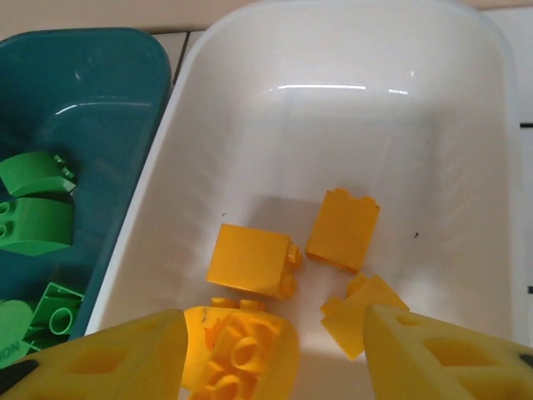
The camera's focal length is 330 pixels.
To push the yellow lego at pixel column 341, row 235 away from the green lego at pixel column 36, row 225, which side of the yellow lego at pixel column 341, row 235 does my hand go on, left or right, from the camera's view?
Left.
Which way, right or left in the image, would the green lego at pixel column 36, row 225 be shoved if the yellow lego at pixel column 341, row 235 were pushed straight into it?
Left.
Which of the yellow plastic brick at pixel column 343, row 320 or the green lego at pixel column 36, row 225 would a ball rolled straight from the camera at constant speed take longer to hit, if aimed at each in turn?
The green lego.
